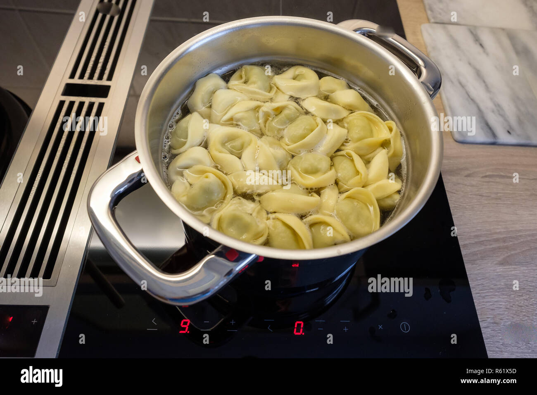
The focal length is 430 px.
the pot handle seen at column 137, row 262 measured length: 11.4 centimetres
deeper object, the pot handle seen at column 137, row 262 vs the induction cooktop seen at column 310, row 332: The induction cooktop
